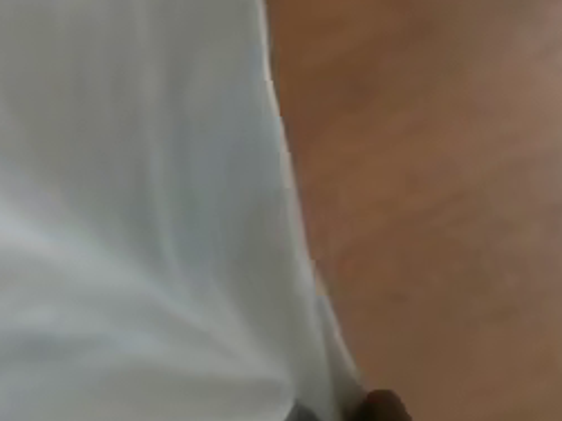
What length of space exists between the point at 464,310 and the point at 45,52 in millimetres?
150

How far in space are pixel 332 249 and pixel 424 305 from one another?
0.037 m

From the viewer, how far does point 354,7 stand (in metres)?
0.194

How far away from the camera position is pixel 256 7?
196 millimetres

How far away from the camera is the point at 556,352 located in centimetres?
24.3

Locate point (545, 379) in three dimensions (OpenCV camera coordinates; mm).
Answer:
(92, 58, 249)

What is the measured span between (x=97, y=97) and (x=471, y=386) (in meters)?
0.156

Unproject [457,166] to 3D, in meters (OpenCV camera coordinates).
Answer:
(0.053, -0.013, 0.213)

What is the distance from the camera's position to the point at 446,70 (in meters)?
0.200

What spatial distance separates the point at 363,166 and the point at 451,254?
0.041 metres

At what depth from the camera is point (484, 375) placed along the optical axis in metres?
0.249

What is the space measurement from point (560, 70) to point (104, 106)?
0.130m

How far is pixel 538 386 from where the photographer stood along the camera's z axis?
0.250m

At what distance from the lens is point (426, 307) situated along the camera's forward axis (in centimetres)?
23.8

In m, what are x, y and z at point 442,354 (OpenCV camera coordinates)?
(0.055, 0.049, 0.246)

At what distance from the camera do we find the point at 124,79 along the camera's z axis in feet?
0.674

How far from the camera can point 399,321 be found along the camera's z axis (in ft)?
0.790
